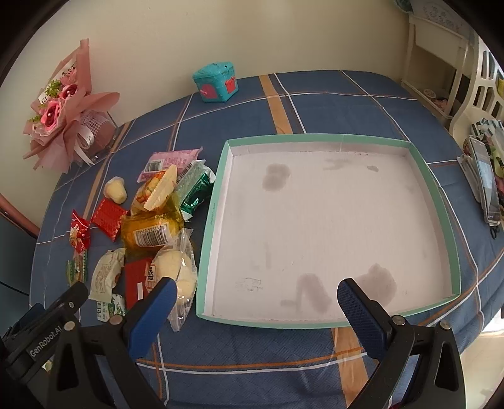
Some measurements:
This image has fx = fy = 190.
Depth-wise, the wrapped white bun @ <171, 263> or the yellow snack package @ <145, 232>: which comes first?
the wrapped white bun
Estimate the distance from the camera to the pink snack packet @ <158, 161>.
26.6 centimetres
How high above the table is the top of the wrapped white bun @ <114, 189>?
3.2 centimetres
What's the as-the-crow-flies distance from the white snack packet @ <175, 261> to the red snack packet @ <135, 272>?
8.0 centimetres
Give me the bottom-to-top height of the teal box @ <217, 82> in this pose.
8.0 centimetres
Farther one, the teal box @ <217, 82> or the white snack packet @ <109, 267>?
the teal box
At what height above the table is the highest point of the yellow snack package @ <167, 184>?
5.5 centimetres
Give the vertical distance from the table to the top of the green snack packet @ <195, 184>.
4.2 centimetres
